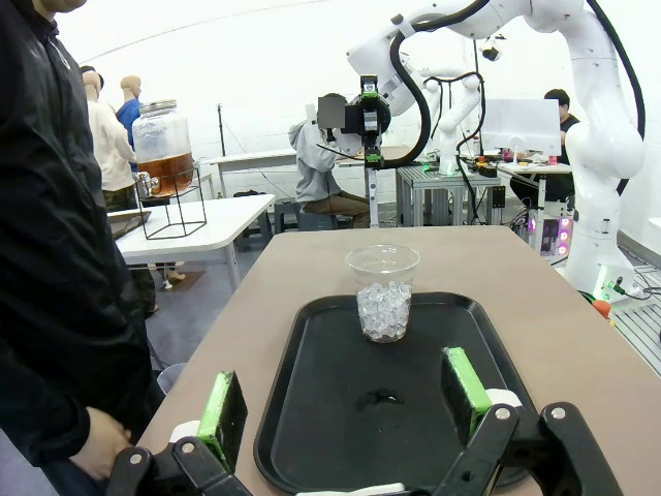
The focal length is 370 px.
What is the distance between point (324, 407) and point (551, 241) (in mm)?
2806

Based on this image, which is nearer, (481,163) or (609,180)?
(609,180)

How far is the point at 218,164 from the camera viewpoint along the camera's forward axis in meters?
3.44

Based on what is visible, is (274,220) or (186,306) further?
(274,220)

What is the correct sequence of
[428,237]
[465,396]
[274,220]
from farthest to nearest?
[274,220]
[428,237]
[465,396]

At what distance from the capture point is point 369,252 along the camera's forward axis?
18.72 inches

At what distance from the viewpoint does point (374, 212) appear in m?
2.42

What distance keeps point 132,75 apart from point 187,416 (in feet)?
9.14

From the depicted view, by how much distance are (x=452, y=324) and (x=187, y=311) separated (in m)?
2.38

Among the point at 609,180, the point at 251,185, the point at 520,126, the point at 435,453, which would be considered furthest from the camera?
the point at 251,185

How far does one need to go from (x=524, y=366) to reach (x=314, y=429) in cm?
25.9

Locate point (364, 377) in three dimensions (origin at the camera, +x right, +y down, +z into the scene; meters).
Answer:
(0.029, 0.126, 0.410)

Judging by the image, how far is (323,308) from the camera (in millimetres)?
554

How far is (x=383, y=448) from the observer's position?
0.31 m

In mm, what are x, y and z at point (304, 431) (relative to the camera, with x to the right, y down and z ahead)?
(-33, 159, 337)

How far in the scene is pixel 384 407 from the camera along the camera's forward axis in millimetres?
363

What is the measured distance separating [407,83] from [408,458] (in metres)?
0.64

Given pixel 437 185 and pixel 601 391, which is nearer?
pixel 601 391

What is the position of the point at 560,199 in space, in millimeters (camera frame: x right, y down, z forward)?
(1710, -518, 2498)

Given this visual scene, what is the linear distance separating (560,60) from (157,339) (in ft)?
15.72

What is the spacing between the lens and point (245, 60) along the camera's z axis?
3570mm

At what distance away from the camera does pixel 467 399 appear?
0.371 ft

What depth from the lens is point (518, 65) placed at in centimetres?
336.4
